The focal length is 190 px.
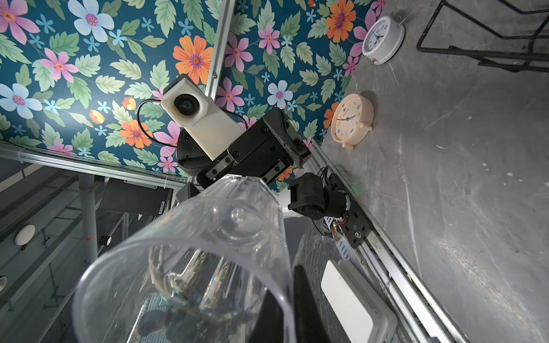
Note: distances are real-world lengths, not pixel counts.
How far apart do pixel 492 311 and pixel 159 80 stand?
0.807m

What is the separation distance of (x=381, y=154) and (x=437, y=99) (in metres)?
0.135

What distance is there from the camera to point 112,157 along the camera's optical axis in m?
0.636

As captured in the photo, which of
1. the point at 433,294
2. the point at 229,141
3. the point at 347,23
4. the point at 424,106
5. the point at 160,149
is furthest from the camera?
the point at 160,149

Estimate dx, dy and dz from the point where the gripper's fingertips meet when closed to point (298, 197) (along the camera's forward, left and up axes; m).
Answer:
(0.327, -0.025, -0.016)

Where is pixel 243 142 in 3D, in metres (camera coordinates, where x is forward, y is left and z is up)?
(0.211, 0.048, 0.023)

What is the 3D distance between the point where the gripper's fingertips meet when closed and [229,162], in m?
0.155

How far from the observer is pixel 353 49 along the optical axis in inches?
24.71

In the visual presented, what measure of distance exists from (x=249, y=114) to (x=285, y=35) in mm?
251

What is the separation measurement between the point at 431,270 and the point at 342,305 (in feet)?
0.530

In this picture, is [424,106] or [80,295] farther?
[424,106]

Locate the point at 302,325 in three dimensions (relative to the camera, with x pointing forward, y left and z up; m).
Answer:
(0.060, -0.005, -0.047)

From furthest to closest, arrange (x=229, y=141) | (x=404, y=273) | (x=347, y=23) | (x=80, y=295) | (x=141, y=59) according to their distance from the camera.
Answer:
(x=347, y=23)
(x=141, y=59)
(x=404, y=273)
(x=229, y=141)
(x=80, y=295)

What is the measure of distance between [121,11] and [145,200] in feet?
2.011

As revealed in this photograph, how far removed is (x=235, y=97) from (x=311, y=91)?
0.843ft

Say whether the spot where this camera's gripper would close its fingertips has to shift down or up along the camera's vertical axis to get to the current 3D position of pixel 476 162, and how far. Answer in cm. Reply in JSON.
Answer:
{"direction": "up", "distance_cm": 5.3}

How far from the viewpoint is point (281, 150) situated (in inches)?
8.97

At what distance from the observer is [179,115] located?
0.611 ft

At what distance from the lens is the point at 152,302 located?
0.324ft

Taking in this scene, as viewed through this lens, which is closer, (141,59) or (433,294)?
(433,294)

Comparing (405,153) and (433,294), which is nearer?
(433,294)

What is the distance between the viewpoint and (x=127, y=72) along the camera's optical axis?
0.539 m

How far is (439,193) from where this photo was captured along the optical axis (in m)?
0.303

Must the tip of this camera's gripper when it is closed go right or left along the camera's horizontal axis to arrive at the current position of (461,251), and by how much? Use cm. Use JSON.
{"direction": "right", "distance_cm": 23.9}

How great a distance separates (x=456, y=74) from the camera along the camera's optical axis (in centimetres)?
31.4

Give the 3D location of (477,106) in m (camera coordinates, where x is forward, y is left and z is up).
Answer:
(0.280, -0.276, 0.080)

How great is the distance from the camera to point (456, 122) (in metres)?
0.300
